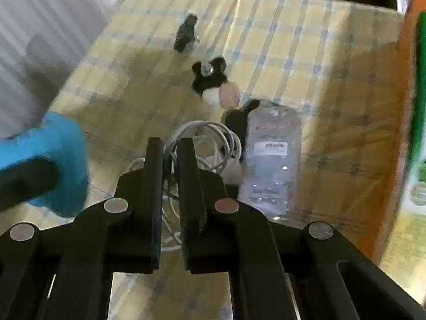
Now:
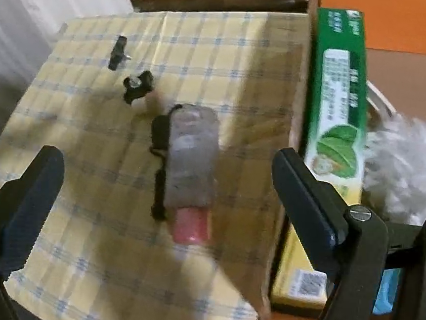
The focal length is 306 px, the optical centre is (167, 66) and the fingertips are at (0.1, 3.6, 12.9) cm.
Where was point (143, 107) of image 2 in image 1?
[215, 98]
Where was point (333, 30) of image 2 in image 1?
out of view
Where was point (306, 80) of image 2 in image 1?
[413, 96]
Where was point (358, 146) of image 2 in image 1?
out of view
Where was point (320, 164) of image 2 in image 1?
[419, 192]
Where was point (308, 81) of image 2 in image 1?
[415, 97]
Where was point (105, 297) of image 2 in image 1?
[154, 309]
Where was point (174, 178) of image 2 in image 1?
[251, 189]
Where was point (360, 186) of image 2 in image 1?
out of view
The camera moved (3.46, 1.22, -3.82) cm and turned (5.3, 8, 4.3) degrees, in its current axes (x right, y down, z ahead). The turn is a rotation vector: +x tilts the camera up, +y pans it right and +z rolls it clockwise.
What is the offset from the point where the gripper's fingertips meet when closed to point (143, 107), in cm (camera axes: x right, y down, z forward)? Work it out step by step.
Match in image 1: (215, 98)
Lens distortion: small
Without the rotation = (215, 98) rotated by (-5.3, -8, -4.3) degrees = (176, 124)
Shift in x = 176 - 143 = 33 px
Pixels from centre = 176 - 167 = 9 px
Depth = (focal length * move right - pixels from centre * move ahead) / shift = (306 * 3.46 - 9 * (-3.82)) / 33 = (1058.76 - (-34.38)) / 33 = 1093.14 / 33 = 33.1 cm
Right of the camera = (x - centre x) * depth / focal length = (143 - 167) * 33.1 / 306 = -2.6 cm
Down from the camera = (y - centre y) * depth / focal length = (107 - 66) * 33.1 / 306 = 4.4 cm
Offset = (right, down, depth) - fingertips = (-2.6, 4.4, 33.1) - (0.1, 3.6, 12.9) = (-2.7, 0.8, 20.2) cm
Between the fingers? no
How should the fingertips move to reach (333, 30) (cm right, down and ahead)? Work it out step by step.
Match in image 1: out of view, so can't triangulate
Estimated depth: about 22.2 cm
Right of the camera: about 13.6 cm
Down from the camera: about -2.9 cm
Offset = (right, down, depth) - fingertips = (13.6, -2.9, 22.2) - (0.1, 3.6, 12.9) = (13.5, -6.5, 9.3) cm
Between the fingers? no
